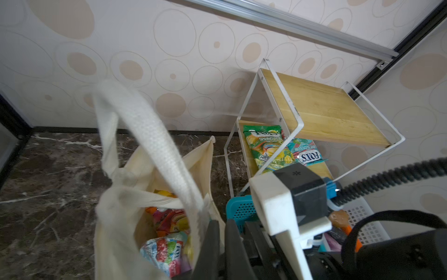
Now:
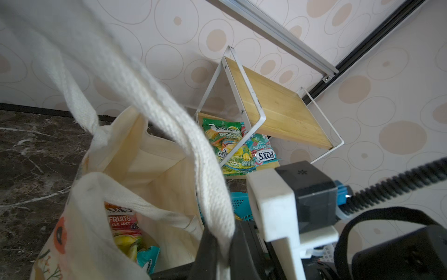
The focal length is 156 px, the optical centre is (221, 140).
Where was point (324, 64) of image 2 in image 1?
[377, 50]
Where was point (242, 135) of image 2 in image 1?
[283, 138]
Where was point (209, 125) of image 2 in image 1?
[250, 131]
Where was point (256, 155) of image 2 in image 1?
[299, 156]
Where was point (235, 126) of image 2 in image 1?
[274, 129]
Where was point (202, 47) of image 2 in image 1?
[239, 61]
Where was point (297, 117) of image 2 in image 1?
[342, 116]
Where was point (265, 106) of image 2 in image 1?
[303, 110]
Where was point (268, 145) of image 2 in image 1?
[311, 146]
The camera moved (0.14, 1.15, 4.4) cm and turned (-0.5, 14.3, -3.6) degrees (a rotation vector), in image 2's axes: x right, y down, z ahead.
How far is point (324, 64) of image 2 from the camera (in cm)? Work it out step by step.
Same point in image 1: (377, 50)
Lens distortion: small, but non-square pixels can throw off triangulation
Depth ≈ 59.1 cm
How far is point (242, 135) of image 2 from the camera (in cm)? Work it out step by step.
Same point in image 1: (283, 138)
Lens distortion: small
Without the rotation = (283, 138) rotated by (0.5, -14.3, 3.6) degrees = (241, 139)
Parallax in y = 139 - 135 = 4 px, too small to triangulate
Depth ≈ 48.5 cm
